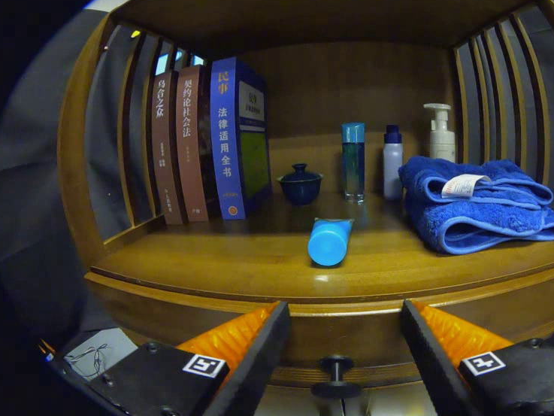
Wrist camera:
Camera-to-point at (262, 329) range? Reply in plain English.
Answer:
About 0.108 metres.
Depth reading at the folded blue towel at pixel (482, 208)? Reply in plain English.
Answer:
The depth is 0.153 metres.
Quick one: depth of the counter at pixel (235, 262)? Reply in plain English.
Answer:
Estimated at 0.214 metres.
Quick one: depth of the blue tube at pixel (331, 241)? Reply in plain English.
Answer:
Its depth is about 0.183 metres.
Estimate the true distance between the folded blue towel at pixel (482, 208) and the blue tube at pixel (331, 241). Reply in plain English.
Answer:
Close to 0.136 metres.
